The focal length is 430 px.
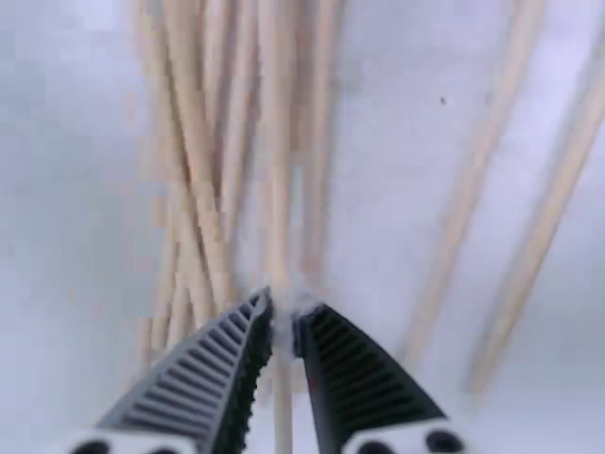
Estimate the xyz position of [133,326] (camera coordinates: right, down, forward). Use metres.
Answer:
(-0.057, 0.037, 0.154)

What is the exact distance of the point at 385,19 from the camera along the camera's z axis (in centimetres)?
10.8

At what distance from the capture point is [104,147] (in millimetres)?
125

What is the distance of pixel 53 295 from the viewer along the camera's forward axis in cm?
14.8

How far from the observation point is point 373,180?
127 millimetres

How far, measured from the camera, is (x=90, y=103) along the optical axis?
11.9 cm

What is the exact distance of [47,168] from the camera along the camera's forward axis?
127 mm

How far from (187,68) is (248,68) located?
17 mm

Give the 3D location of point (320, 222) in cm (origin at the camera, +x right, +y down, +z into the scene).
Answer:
(0.9, 0.0, 13.6)

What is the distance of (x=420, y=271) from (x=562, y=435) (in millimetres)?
98

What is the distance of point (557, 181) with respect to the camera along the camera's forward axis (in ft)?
0.413

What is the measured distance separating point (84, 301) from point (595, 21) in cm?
17.2

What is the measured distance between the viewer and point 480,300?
0.144m

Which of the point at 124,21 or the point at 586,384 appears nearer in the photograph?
the point at 124,21

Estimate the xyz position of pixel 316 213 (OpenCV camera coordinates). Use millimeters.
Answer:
(7, -3, 135)

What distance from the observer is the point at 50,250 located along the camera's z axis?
140mm

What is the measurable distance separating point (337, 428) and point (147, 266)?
0.272 ft

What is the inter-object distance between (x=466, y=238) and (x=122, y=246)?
0.358 ft
